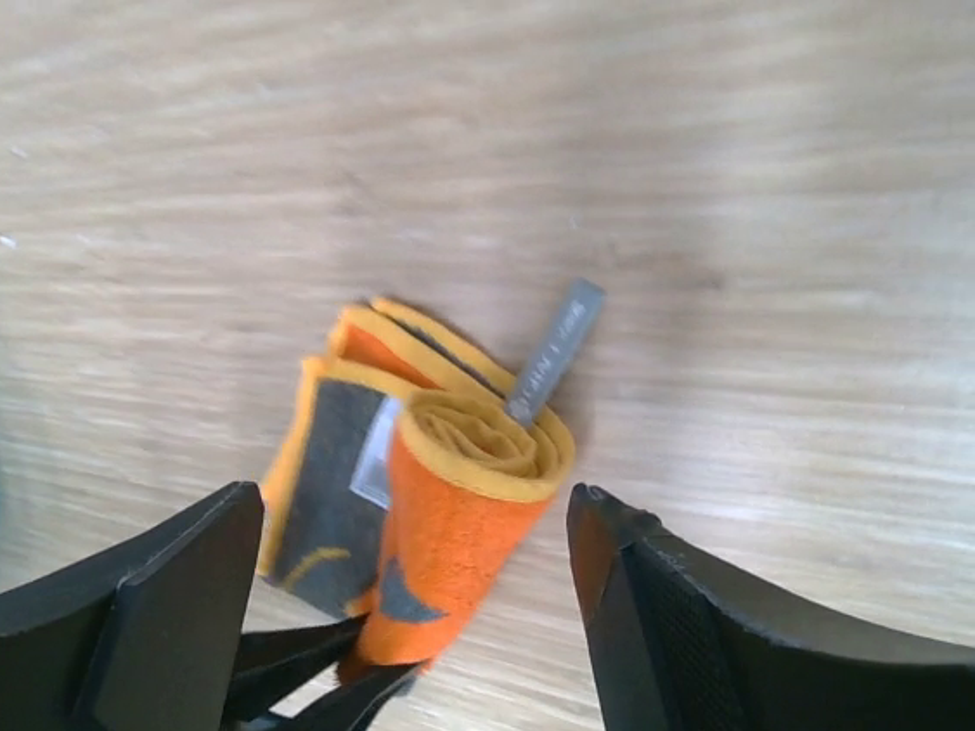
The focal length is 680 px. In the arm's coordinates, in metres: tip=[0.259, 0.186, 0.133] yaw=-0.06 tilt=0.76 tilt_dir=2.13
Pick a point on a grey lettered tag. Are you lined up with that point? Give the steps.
Grey lettered tag: at (553, 355)
Going straight down, the gripper lands at: (574, 386)
Offset right in the image ≈ -0.008 m
Offset up in the image ≈ 0.012 m
Image right, in the arm's axes = (cos(yaw), sin(yaw)) = (cos(-0.06), sin(-0.06)) = (0.998, -0.060)
Image up, in the arm's axes = (-sin(yaw), cos(yaw)) = (0.060, 0.998)
Move = offset right × image right + offset up × image up = -0.008 × (0.998, -0.060) + 0.012 × (0.060, 0.998) = (-0.007, 0.012) m
Goal = tip + move = (0.259, 0.186) + (-0.007, 0.012) = (0.252, 0.198) m
Distance to move = √((-0.007)² + 0.012²) = 0.014 m
Lined up (within 0.02 m)? 0.014 < 0.02, so yes
